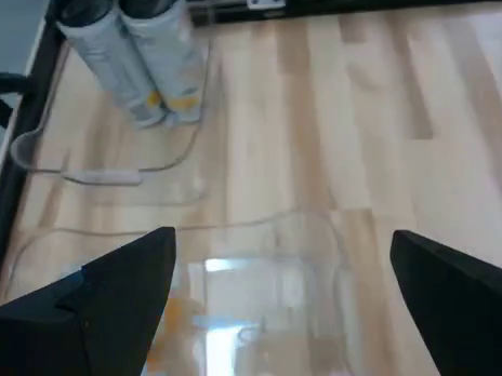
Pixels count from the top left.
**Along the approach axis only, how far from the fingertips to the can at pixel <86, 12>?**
23.0 centimeters

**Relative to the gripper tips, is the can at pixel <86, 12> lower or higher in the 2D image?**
higher

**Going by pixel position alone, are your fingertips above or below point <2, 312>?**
above

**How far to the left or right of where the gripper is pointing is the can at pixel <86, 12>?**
15.3 centimeters left

